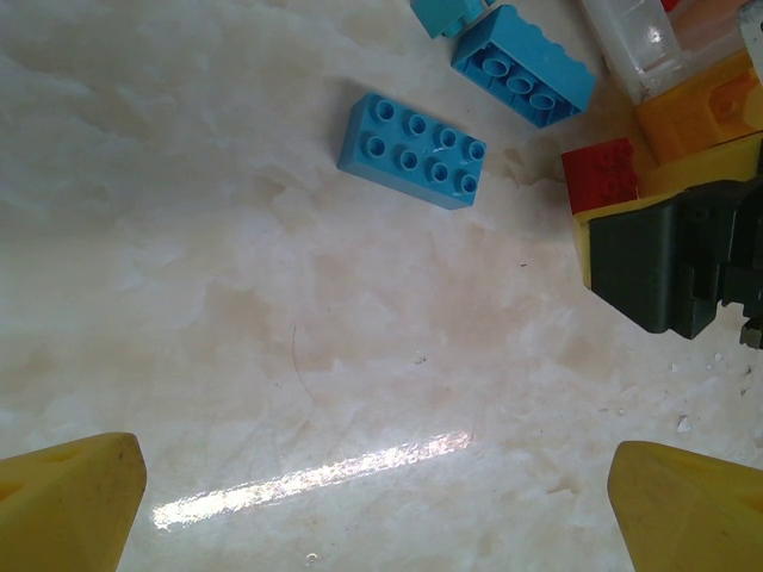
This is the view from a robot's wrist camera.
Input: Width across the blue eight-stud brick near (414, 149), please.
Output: The width across the blue eight-stud brick near (414, 149) works out to 1.4 inches.
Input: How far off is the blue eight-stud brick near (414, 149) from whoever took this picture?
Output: The camera sees the blue eight-stud brick near (414, 149) at a depth of 8.2 inches.
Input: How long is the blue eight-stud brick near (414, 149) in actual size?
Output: The maximum extent of the blue eight-stud brick near (414, 149) is roughly 2.6 inches.
